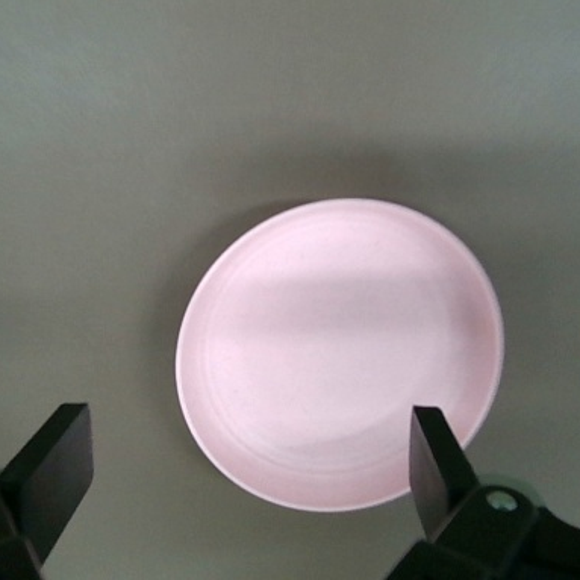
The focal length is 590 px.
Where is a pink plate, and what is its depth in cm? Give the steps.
Pixel: (347, 314)
Edge pixels: (208, 456), (467, 249)
Apparent size = √((467 - 208)² + (456 - 249)²) = 332 px
Physical size ≈ 20.1 cm
Distance = focal length · physical size / apparent size = 590 · 20.1 / 332 = 35.7 cm
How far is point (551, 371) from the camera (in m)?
0.397
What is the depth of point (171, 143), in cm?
34.3
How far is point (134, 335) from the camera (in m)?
0.363
